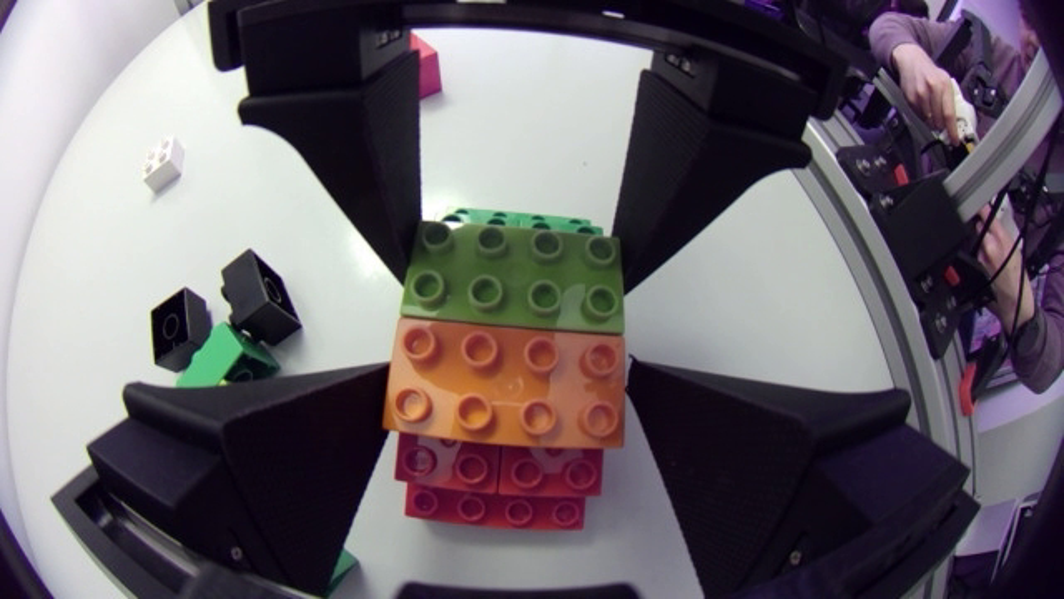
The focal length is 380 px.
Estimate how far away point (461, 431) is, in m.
0.09
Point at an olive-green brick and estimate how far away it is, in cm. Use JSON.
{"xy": [512, 287], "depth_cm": 10.4}
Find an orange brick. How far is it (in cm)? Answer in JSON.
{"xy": [507, 381], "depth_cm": 9.3}
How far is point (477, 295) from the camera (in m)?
0.10
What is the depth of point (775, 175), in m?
0.21
